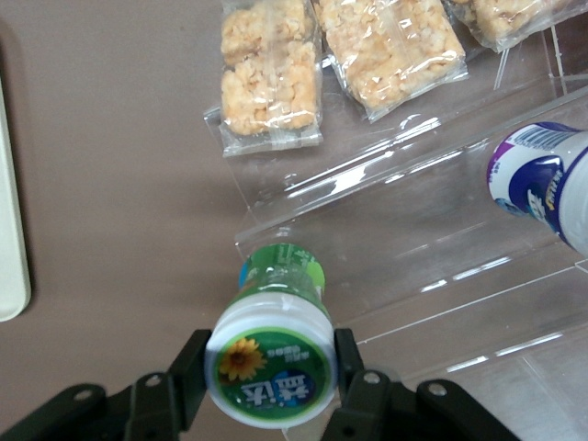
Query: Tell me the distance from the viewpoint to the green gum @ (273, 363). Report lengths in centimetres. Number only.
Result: 13
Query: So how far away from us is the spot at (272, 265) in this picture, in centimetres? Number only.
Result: 18
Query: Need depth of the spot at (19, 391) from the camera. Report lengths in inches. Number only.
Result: 14
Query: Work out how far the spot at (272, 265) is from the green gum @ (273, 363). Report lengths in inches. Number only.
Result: 2
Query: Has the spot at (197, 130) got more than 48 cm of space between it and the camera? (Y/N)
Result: N
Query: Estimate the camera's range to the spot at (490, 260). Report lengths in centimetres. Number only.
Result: 30
